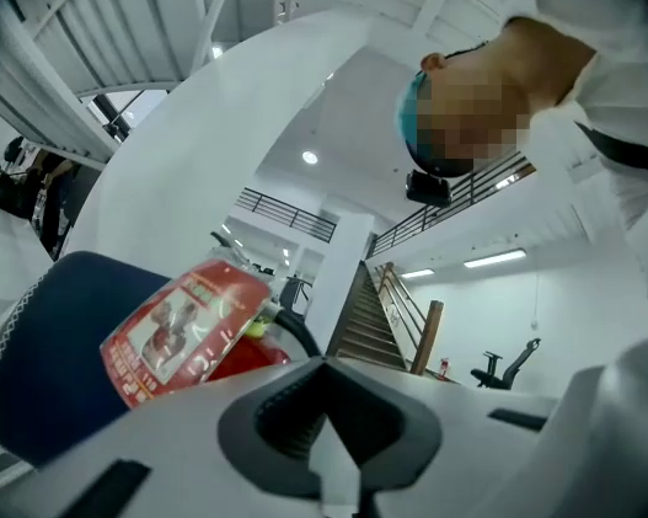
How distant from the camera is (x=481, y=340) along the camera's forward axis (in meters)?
2.192

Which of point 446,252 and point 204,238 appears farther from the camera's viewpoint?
point 446,252

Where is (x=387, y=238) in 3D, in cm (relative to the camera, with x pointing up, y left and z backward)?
(58.7, -176.5, -497.7)

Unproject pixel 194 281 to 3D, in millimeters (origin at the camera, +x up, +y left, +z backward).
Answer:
(-18, 107, -136)

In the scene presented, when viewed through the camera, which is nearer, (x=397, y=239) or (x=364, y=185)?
(x=397, y=239)

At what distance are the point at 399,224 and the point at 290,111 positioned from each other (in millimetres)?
4492

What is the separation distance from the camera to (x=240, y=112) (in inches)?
14.67

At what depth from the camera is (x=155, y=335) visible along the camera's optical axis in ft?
0.316

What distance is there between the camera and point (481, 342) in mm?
2172

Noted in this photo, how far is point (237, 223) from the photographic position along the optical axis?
537.1 cm

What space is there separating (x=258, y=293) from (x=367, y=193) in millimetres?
5988

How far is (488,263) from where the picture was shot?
2.599 m

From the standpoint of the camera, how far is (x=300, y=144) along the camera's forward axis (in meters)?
4.908

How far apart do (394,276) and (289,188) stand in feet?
13.363

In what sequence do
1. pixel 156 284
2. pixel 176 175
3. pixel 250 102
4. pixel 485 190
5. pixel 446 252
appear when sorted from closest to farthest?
pixel 156 284 < pixel 176 175 < pixel 250 102 < pixel 485 190 < pixel 446 252

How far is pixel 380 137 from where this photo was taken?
4128 millimetres

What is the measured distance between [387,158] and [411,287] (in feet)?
11.454

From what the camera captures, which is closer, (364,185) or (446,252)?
(446,252)

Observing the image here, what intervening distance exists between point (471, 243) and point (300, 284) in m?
3.334

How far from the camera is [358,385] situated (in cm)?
7.2

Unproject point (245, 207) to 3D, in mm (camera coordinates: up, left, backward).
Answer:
(1586, 2386, -5332)

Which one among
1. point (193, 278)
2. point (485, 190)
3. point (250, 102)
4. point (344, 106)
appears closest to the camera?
point (193, 278)

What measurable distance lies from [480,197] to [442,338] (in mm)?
2522
